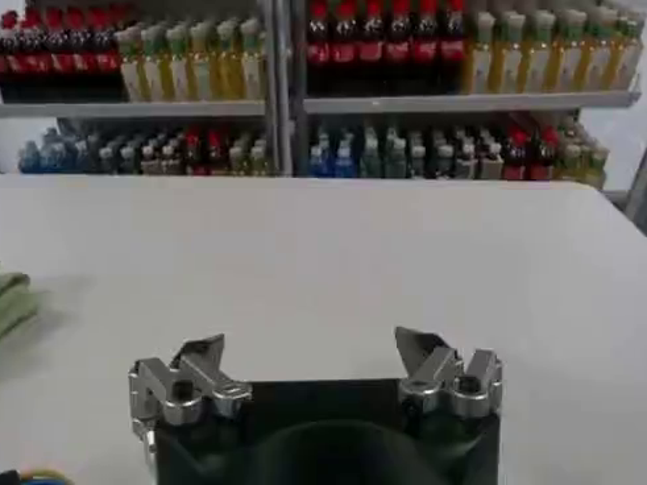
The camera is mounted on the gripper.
> what depth is point x=270, y=189 at
Report lengths in millimetres. No need to be exact.
583
> Please compute the straight-line distance between point x=133, y=45 and point x=444, y=294. Report lengths in millimetres. No need to be exact.
1222
> Distance of point x=444, y=294 from the lens? Report lengths in millimetres. No need to be exact.
389
> camera to point x=133, y=45 distance pls
Report lengths in millimetres. No need to be exact.
1226
> From the camera, how far is point x=125, y=310? Report lengths in millimetres. No need to be exact.
373
> How much distance lies between point x=268, y=331 and point x=125, y=310, point to point? Report lengths in millimetres. No need to be exact.
131
> Where along the depth axis is point x=600, y=182, counting from the camera? Report lengths in millimetres. No need to be exact.
1306
> If I drew a straight line from point x=600, y=182 to point x=634, y=152, how long would it be? Report lengths in millimetres. No need to be exact.
632
